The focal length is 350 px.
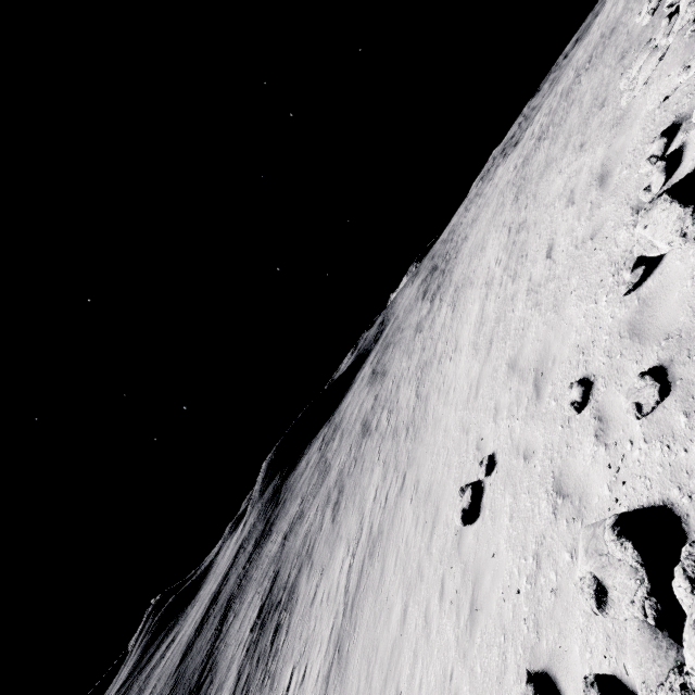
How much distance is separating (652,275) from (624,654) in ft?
13.2

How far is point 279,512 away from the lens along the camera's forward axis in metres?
63.5

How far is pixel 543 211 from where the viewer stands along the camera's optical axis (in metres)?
10.8

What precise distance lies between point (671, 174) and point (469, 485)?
6.66 meters

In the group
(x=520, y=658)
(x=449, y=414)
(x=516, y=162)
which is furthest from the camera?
(x=516, y=162)

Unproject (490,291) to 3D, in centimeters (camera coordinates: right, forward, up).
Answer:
(583, 1418, 228)

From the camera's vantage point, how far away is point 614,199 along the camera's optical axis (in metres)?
6.16

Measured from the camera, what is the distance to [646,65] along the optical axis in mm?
6508

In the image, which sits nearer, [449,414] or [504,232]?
[449,414]

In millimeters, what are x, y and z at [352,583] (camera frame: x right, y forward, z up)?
(265, 18859, -12818)

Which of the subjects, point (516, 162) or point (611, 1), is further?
point (516, 162)

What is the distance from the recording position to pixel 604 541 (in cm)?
341

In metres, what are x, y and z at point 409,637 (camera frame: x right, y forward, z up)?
(1.66, 9.21, -7.70)

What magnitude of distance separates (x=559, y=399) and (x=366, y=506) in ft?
64.5

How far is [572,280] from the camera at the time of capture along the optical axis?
22.0 feet

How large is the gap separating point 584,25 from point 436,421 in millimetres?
88359

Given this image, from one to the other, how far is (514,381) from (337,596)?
19.6m

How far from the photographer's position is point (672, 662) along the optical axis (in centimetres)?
248

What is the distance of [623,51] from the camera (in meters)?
8.97

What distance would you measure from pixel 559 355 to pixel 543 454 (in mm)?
1772

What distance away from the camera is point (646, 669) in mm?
2633

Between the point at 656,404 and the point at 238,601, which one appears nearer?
the point at 656,404

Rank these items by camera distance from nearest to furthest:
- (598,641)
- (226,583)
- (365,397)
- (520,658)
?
(598,641), (520,658), (365,397), (226,583)
